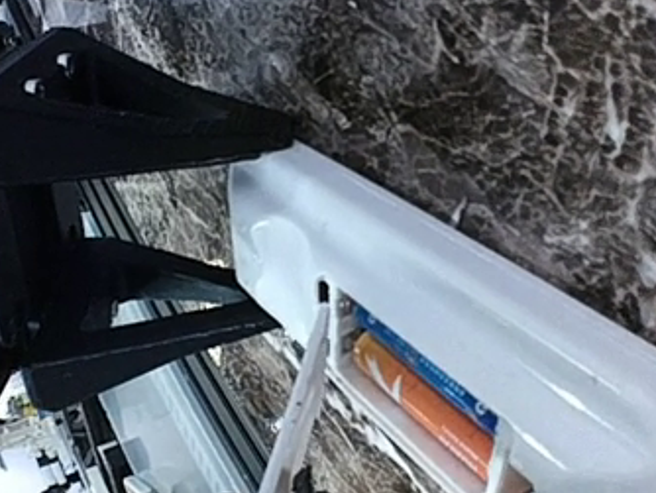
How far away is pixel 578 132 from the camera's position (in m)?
0.095

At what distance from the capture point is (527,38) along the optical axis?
0.097 meters

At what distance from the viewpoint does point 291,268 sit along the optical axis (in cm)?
15.5

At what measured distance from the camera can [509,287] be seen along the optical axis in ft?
0.346

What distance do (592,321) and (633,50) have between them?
40mm

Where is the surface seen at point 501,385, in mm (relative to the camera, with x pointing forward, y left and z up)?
(100, -27, -22)

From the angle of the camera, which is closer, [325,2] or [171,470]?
[325,2]

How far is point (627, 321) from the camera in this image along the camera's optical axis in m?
0.098

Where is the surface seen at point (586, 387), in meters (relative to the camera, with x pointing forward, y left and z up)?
(0.087, -0.036, -0.020)

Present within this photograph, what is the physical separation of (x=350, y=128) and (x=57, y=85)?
75 mm

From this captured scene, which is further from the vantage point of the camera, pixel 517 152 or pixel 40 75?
pixel 40 75

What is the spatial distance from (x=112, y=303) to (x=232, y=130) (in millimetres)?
80

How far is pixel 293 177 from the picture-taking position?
0.149m

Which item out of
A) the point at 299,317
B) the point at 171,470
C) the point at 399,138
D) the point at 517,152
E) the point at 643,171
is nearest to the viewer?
the point at 643,171

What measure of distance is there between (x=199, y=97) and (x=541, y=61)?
92 millimetres

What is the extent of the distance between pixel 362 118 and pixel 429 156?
0.85 inches

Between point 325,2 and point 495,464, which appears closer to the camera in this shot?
point 495,464

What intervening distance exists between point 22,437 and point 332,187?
357.8 centimetres

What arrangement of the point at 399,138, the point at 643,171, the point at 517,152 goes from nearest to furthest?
1. the point at 643,171
2. the point at 517,152
3. the point at 399,138

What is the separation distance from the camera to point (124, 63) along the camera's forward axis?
16.6 centimetres

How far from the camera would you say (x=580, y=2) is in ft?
0.285

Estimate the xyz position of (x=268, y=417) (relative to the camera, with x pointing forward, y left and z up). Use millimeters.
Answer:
(263, 23, -68)

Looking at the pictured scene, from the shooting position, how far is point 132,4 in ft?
0.825
